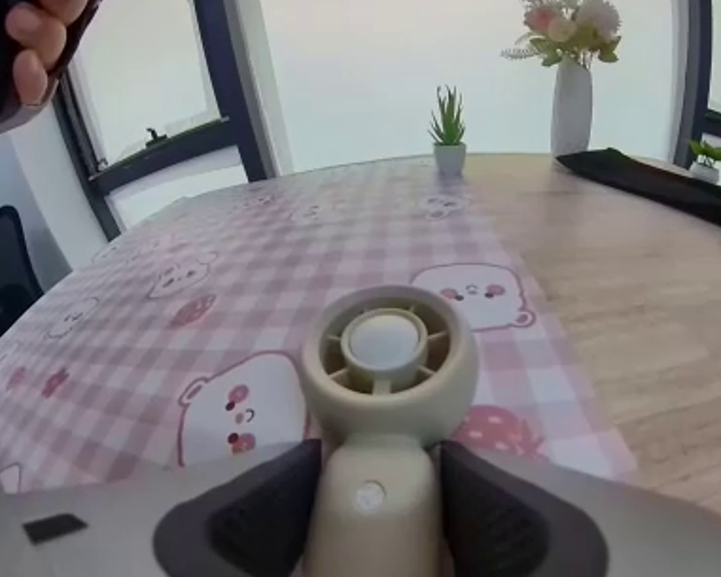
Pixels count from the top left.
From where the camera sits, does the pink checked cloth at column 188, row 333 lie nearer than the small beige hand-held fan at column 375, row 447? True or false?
false
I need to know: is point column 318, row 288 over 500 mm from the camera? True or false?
false
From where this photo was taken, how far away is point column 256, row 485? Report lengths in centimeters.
about 6.9 cm
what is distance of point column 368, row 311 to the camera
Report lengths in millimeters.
about 119 mm
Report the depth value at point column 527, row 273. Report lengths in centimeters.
about 19.4 cm
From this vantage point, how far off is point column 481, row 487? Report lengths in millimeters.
about 70 mm
